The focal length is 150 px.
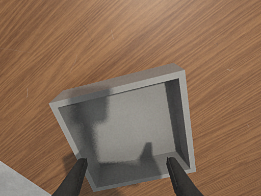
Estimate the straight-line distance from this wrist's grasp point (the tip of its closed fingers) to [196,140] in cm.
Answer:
12.2

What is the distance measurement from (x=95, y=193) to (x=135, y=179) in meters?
0.103

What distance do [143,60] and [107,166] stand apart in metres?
0.157

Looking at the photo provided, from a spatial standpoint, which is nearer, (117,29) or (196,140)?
(117,29)

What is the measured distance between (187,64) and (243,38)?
0.204 ft

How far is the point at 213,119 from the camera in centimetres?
20.1

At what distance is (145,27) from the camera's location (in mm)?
157

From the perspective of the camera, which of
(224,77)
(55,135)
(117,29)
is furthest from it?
(55,135)

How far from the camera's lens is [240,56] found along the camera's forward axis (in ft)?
0.559

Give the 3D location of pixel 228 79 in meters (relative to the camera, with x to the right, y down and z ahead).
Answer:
(0.115, -0.022, 0.180)

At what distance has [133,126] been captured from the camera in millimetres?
199

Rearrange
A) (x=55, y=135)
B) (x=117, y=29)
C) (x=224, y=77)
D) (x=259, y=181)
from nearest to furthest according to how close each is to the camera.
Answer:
(x=117, y=29) → (x=224, y=77) → (x=55, y=135) → (x=259, y=181)

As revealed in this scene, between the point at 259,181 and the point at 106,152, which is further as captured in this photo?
the point at 259,181

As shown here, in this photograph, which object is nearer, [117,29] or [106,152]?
[117,29]

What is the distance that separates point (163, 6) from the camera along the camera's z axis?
0.491 feet

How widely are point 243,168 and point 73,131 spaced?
259 mm

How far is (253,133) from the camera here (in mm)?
212

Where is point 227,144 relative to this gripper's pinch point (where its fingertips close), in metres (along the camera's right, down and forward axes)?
(0.141, 0.010, 0.080)

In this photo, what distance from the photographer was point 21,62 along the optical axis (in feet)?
0.549

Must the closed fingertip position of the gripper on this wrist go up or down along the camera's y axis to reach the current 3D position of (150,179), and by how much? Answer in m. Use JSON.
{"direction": "down", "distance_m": 0.044}

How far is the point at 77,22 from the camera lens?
0.153m

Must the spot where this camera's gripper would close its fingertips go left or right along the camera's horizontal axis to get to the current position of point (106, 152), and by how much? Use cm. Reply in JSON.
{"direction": "left", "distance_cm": 3.1}

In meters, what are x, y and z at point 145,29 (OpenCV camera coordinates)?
(0.016, -0.070, 0.157)

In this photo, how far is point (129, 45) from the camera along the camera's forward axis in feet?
0.535

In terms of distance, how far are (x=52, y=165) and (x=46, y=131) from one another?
59mm

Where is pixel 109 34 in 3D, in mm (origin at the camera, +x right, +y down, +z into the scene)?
(-21, -66, 158)

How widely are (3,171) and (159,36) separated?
1456 mm
